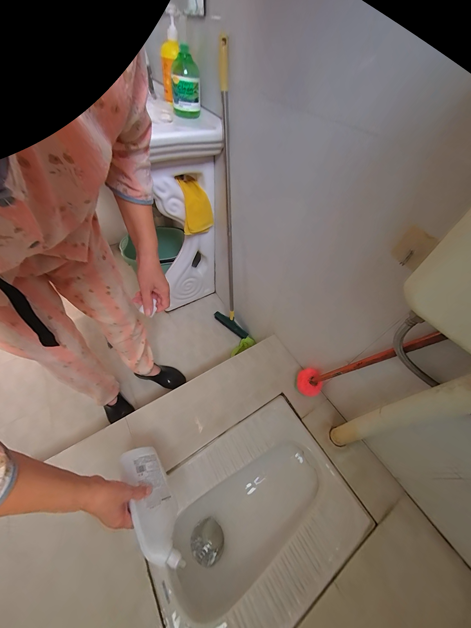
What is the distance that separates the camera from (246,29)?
1.562 ft

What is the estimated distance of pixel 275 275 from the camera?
78.1cm

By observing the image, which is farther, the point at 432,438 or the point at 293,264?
the point at 293,264

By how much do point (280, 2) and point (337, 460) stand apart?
107.0 centimetres

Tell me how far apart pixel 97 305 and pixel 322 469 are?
81.1 cm

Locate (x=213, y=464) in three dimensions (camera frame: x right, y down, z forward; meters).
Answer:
(-0.064, 0.433, 0.621)

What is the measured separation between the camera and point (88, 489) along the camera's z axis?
34.7 cm

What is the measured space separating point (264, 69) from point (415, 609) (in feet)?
4.046

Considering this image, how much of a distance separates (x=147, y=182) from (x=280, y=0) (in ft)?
1.343

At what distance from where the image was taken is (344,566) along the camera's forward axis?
0.522m

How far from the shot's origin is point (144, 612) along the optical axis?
0.457 metres

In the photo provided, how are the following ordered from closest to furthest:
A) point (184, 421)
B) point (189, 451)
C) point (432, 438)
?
point (432, 438) < point (189, 451) < point (184, 421)

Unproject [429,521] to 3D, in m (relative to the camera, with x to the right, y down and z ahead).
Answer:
(0.521, 0.559, 0.580)

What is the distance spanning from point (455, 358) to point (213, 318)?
981 mm

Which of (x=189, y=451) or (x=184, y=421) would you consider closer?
(x=189, y=451)

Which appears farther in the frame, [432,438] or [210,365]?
[210,365]

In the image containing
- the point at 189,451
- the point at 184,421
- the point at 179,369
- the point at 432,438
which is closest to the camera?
the point at 432,438

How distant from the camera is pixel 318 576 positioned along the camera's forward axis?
50.8 cm

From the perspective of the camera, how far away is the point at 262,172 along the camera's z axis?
570mm

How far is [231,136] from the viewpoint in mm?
614

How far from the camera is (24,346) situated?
484 millimetres

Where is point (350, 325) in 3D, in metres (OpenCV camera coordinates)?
(0.334, 0.033, 0.627)

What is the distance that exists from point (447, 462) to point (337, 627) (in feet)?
1.405
